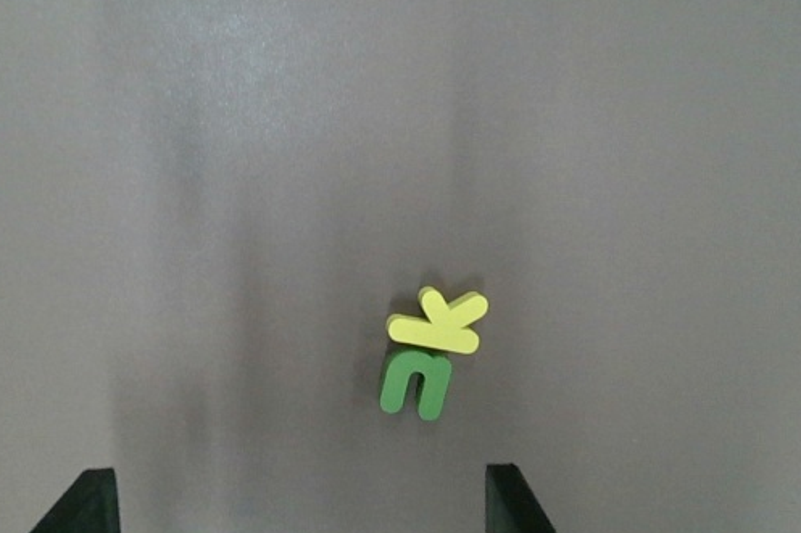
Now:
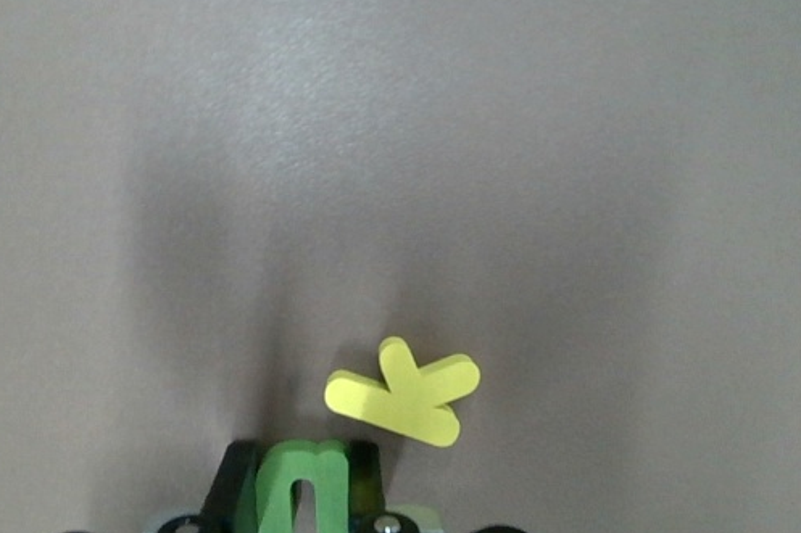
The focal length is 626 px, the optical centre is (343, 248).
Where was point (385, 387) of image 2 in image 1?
[428, 320]
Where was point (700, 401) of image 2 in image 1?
[628, 303]
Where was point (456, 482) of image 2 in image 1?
[478, 377]
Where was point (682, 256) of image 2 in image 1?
[608, 210]
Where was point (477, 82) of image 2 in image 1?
[466, 110]
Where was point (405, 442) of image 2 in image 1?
[447, 353]
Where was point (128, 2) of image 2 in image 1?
[221, 79]
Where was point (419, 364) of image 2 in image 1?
[447, 302]
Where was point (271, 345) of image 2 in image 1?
[346, 303]
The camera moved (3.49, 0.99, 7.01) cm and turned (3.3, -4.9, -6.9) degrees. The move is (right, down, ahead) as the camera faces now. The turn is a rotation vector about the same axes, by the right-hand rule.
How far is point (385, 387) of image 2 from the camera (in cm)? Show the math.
Match in image 1: (428, 320)
Lens distortion: small
Corrected for the turn = (428, 320) rotated by (-3.3, 4.9, 6.9) degrees = (472, 371)
Disparity in x = 472 − 385 = 87 px
Pixels from centre = 472 − 343 = 129 px
Depth = (focal length × move right − pixels from centre × move ahead) / disparity = (626 × 3.49 − 129 × 7.01) / 87 = (2184.74 − 904.29) / 87 = 1280.45 / 87 = 14.7 cm
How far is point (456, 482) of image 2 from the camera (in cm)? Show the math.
Match in image 1: (478, 377)
Lens distortion: small
Corrected for the turn = (478, 377) rotated by (-3.3, 4.9, 6.9) degrees = (518, 437)
Disparity in x = 518 − 456 = 62 px
Pixels from centre = 518 − 343 = 175 px
Depth = (focal length × move right − pixels from centre × move ahead) / disparity = (626 × 3.49 − 175 × 7.01) / 62 = (2184.74 − 1226.75) / 62 = 957.99 / 62 = 15.5 cm
